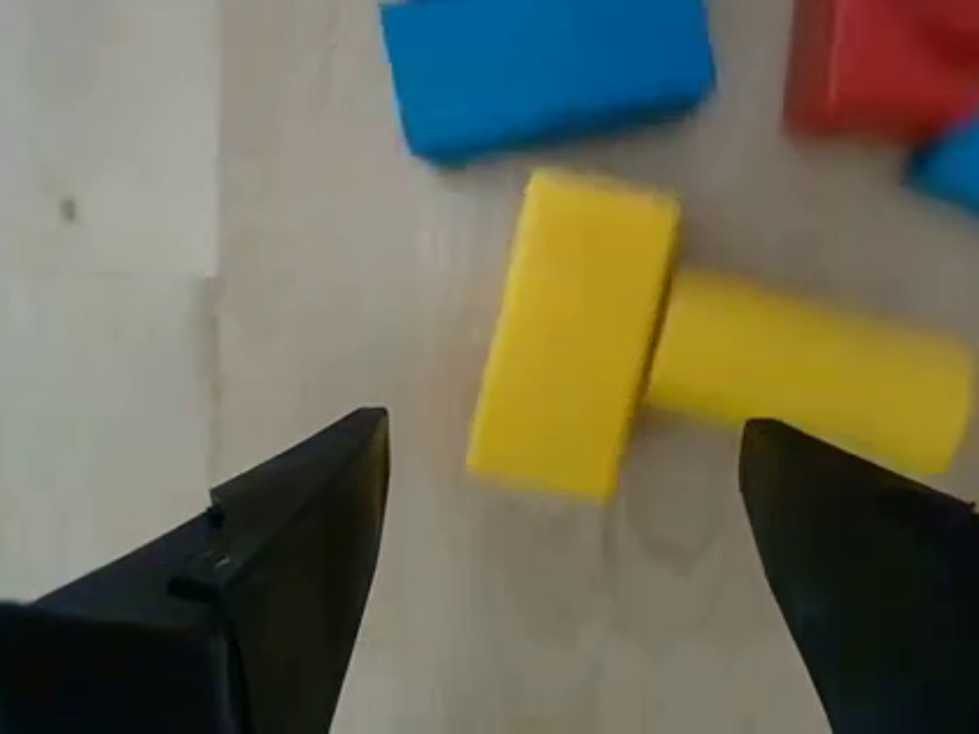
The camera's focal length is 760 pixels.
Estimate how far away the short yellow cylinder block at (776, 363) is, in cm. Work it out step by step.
Actual span: about 6.2 cm
Endpoints: (661, 333), (970, 414)
Span in the image = sqrt((970 - 661)^2 + (414 - 333)^2) = 319 px
Depth = focal length * actual span / span in the image = 760 * 6.2 / 319 = 14.8 cm
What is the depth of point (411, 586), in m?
0.180
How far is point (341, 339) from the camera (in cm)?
17.6
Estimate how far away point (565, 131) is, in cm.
15.2
